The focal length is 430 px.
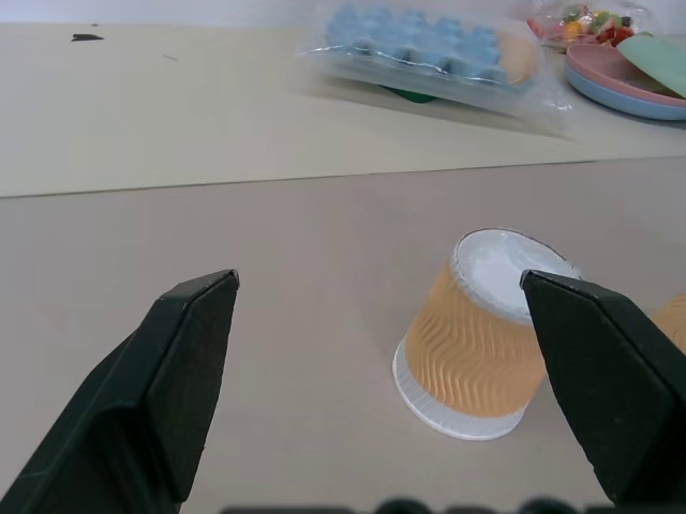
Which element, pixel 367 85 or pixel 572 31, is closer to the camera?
pixel 367 85

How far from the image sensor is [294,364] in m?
0.213

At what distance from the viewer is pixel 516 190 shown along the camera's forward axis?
14.26 inches

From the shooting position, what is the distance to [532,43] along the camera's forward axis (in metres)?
0.482

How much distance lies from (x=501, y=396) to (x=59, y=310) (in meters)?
0.226

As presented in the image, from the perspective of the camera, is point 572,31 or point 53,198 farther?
point 572,31

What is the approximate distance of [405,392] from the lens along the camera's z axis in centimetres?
20.7

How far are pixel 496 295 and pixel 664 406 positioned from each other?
10.8 centimetres

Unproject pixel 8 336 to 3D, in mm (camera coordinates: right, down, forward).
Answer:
(-165, 38, 205)

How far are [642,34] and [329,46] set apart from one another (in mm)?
458

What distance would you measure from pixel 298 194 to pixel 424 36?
254 millimetres

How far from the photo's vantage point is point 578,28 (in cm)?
63.3

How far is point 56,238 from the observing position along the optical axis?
0.259 meters

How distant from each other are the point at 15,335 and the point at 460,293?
0.700 ft

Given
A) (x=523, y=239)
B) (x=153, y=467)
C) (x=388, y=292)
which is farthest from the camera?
(x=388, y=292)

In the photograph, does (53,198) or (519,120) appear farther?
(519,120)

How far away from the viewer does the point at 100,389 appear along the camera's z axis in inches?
2.39

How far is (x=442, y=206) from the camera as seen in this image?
332mm

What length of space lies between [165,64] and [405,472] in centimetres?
49.2

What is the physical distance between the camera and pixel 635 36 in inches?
21.53

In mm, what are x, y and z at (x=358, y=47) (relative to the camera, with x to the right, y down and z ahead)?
(16, -217, 432)

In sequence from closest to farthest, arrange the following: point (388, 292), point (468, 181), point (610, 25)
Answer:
point (388, 292), point (468, 181), point (610, 25)

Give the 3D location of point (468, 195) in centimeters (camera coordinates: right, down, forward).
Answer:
(10.3, -5.2, 34.8)
